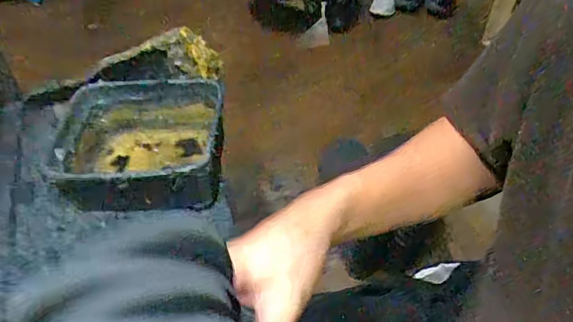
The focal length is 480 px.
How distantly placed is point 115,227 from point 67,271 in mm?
67

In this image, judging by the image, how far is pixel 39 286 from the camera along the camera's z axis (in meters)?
0.508

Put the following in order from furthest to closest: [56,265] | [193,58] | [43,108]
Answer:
1. [193,58]
2. [43,108]
3. [56,265]

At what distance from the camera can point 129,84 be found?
621 millimetres

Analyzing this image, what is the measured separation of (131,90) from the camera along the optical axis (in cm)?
62.3

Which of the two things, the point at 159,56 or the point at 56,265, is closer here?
the point at 56,265

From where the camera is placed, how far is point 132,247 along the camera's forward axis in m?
0.548

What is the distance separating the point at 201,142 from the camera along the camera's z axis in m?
0.628

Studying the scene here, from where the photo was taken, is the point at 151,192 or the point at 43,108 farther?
the point at 43,108

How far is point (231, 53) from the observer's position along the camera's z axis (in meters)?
0.702

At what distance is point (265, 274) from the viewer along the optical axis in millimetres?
315

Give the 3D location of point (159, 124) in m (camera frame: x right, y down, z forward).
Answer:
(-0.173, -0.050, 0.646)

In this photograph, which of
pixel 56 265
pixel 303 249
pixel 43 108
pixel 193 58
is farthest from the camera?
pixel 193 58

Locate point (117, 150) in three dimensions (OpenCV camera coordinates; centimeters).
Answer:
(-21.8, -1.3, 61.2)

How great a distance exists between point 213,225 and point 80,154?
193 millimetres

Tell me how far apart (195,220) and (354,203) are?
263 millimetres

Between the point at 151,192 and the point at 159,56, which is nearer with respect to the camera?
the point at 151,192

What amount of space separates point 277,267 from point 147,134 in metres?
0.375

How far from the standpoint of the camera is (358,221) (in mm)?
371

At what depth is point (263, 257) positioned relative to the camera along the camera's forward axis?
32.6 centimetres

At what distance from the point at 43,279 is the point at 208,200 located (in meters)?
0.196

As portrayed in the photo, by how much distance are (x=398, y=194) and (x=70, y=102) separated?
1.457ft

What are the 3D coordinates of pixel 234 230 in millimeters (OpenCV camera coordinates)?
(-64, 84, 579)
